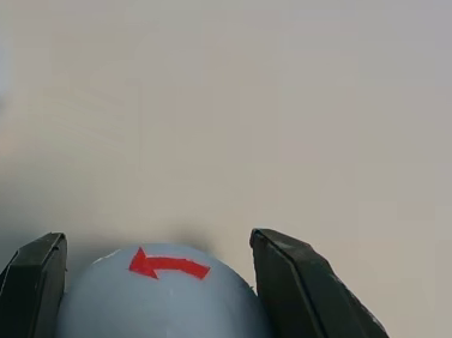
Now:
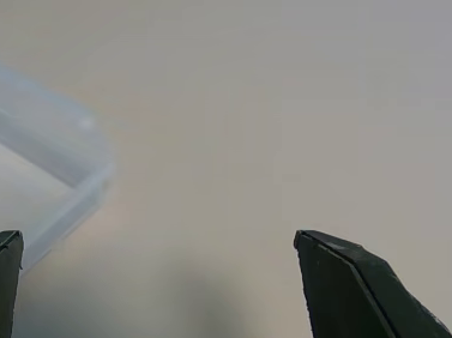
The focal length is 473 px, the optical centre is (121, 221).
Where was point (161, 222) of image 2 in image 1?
[61, 149]
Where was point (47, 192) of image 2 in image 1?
out of view
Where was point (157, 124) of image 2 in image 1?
[62, 31]
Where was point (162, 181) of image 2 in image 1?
[65, 100]
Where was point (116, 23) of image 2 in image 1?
out of view
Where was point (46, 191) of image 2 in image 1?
out of view
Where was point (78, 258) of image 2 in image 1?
out of view
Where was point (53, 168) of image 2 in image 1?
out of view
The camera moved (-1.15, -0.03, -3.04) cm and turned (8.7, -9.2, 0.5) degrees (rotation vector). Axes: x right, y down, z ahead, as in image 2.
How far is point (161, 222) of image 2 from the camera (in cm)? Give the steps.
In image 1: (61, 149)
Lens distortion: small
With the camera's turn undone = (61, 149) rotated by (-8.7, 9.2, -0.5) degrees = (137, 222)
Shift in x = 137 - 161 = -24 px
Pixels from centre = 137 - 121 = 16 px
Depth = (focal length · move right - pixels from centre · move ahead) / shift = (473 · (-1.15) - 16 · (-3.04)) / (-24) = (-543.95 - (-48.64)) / (-24) = -495.31 / (-24) = 20.6 cm
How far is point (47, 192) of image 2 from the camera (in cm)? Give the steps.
In image 1: out of view, so can't triangulate
Depth ≈ 23.3 cm
